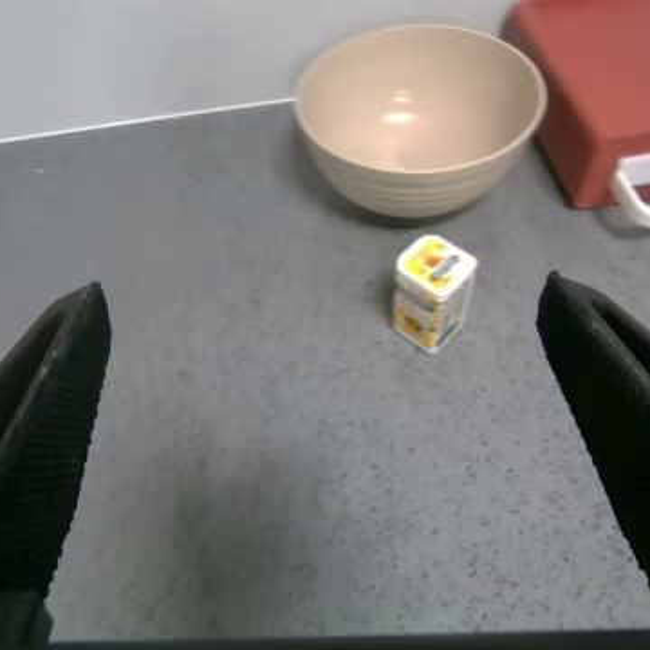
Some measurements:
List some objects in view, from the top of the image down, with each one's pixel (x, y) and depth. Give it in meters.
beige bowl: [405, 120], 0.558 m
small yellow white box: [434, 277], 0.391 m

